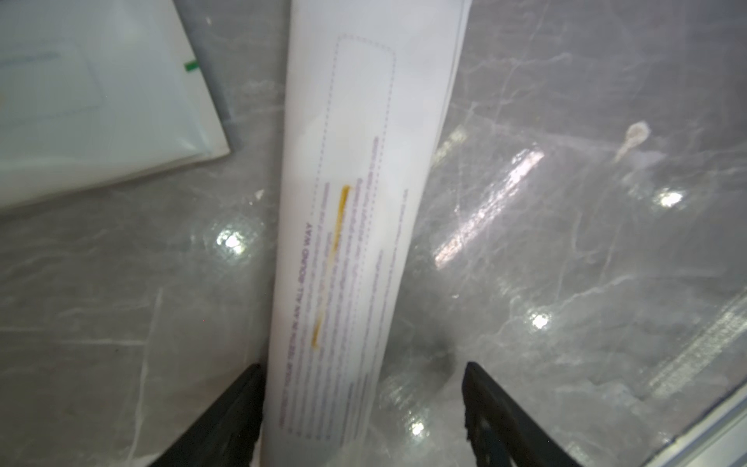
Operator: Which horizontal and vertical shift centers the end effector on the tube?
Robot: 0.2 cm to the right and 9.6 cm up.
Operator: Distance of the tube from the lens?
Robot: 7.1 cm.
